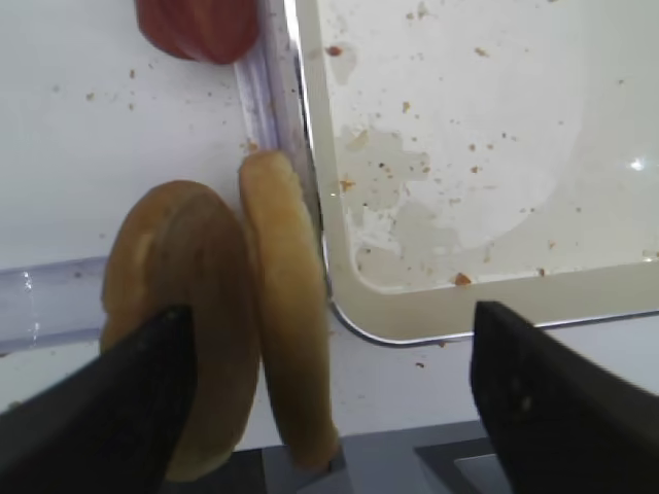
Operator question: is the tray @ <484, 144> to the gripper's left in this view? Reply YES or NO.
NO

If the hand keeps moving straight where it points, how far until the fingertips are level with the tray @ <484, 144>? A rough figure will do. Spell it out.
four inches

Which way, up or down in the wrist camera picture, should the jaws move so they point straight at the tray @ <484, 144>?
up

